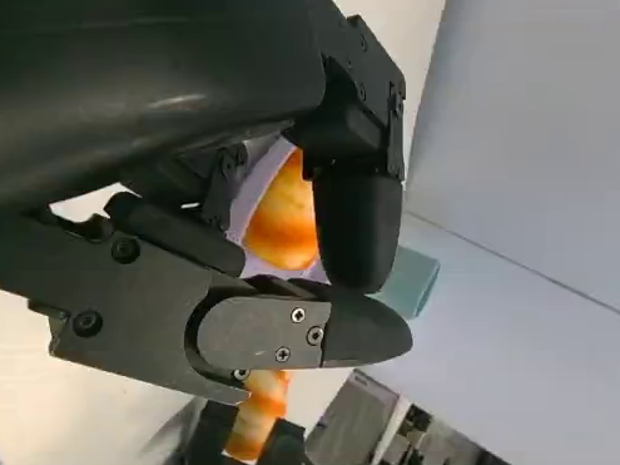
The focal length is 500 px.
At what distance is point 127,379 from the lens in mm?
316

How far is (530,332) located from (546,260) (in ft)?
0.437

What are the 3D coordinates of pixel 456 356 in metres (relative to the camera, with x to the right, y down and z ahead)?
(0.250, 0.212, 0.831)

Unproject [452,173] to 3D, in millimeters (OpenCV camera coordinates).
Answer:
(194, -80, 663)

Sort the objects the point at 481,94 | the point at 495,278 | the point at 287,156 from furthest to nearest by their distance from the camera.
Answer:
the point at 495,278 > the point at 481,94 > the point at 287,156

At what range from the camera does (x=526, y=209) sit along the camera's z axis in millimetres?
619

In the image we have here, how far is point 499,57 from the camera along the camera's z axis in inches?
21.51

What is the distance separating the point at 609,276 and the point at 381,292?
0.928 feet

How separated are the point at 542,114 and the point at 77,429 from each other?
0.537 m

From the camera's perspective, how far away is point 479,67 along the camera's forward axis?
0.566m

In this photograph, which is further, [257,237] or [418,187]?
[418,187]

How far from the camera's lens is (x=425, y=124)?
25.65 inches

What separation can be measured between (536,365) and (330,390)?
1.219 feet

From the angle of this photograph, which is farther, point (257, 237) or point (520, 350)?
point (520, 350)

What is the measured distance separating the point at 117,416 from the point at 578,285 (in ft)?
1.846

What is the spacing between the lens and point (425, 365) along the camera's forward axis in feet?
2.931

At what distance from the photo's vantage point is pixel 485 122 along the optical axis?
1.952ft

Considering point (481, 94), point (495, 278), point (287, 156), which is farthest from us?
point (495, 278)

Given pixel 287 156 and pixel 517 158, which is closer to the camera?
pixel 287 156

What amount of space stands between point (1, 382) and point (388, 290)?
1.545 feet

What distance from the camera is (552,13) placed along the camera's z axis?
1.612ft

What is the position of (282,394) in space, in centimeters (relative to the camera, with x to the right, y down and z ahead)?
(-2.6, 15.7, 47.8)

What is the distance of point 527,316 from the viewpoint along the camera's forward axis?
697 mm
